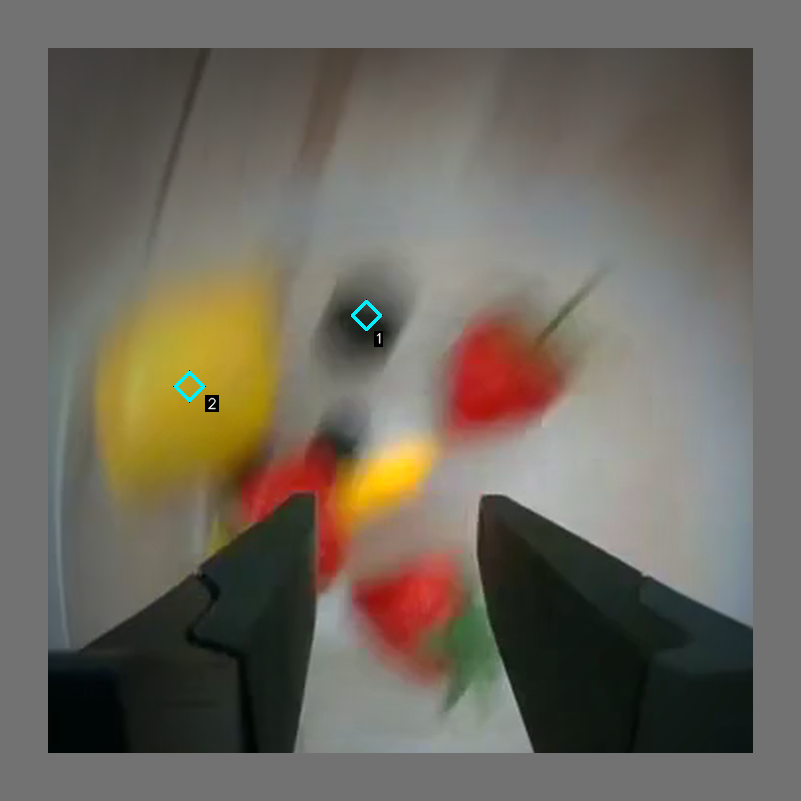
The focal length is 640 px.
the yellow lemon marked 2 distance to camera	126 millimetres
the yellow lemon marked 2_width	37 millimetres
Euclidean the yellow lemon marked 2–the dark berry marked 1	62 millimetres
